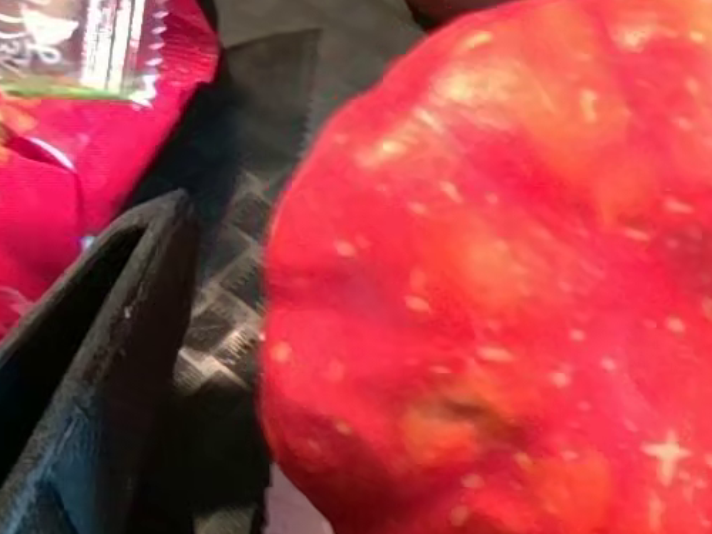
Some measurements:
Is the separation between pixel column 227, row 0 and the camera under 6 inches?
no
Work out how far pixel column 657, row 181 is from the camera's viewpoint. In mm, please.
85 millimetres
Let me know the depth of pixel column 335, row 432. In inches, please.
3.7 inches
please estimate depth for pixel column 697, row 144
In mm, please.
84 millimetres
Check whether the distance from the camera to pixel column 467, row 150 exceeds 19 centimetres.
no
